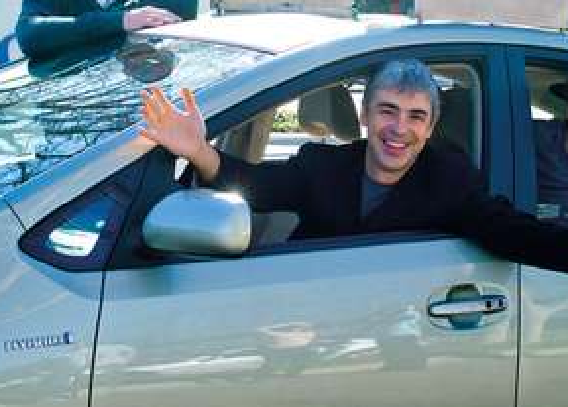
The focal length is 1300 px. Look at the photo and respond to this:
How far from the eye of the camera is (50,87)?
369 cm

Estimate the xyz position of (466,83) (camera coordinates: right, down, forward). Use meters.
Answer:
(0.52, -0.34, 3.70)

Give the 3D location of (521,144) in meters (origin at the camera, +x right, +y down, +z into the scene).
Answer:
(0.65, -0.16, 3.56)

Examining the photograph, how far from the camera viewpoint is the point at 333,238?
326 centimetres

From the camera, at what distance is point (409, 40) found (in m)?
3.52

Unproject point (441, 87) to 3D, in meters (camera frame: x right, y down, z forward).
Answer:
(0.47, -0.34, 3.84)

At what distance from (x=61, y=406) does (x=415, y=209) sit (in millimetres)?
1076

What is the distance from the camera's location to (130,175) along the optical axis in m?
3.04

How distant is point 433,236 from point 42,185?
1.01 meters

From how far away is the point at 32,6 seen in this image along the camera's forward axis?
4857 millimetres

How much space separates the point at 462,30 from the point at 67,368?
1492 millimetres

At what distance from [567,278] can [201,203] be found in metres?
1.09

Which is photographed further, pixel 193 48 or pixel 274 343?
pixel 193 48

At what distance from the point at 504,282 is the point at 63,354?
117 centimetres

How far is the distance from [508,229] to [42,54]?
171 centimetres

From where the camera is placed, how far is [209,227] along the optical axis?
288cm

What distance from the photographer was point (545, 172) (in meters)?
3.69

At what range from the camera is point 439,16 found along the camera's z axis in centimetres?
364

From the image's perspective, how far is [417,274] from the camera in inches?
128

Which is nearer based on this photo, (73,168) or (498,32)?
(73,168)

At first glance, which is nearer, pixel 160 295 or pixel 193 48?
pixel 160 295
